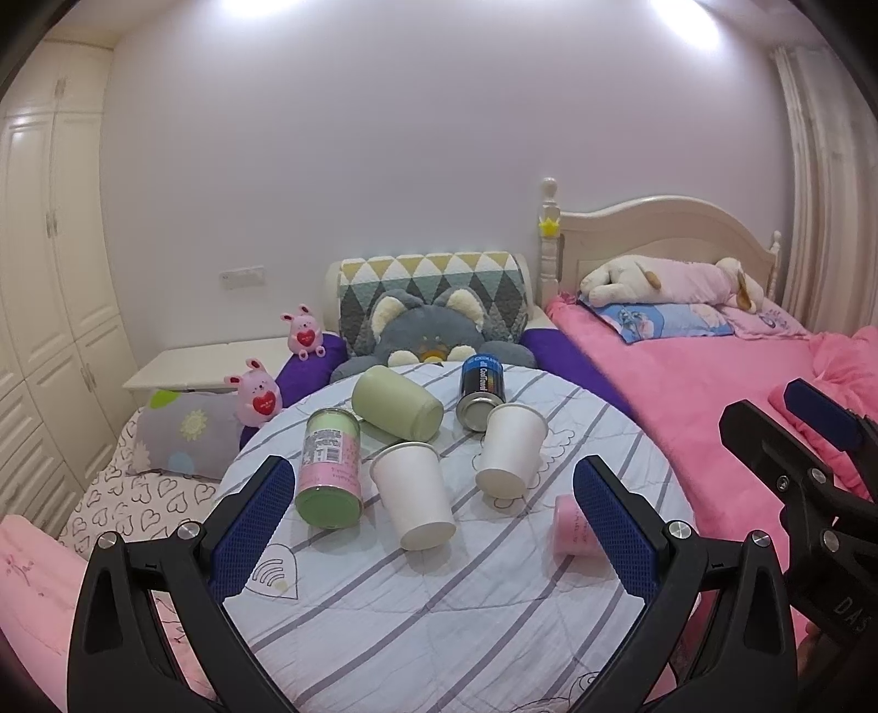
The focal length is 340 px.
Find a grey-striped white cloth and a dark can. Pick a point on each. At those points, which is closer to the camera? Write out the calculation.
Grey-striped white cloth: at (486, 622), depth: about 20.5 cm
Dark can: at (483, 392), depth: about 41.0 cm
Compare the depths: 20.5 < 41.0
Closer: grey-striped white cloth
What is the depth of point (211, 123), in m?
0.93
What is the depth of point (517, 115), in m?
1.00
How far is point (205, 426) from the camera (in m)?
0.90
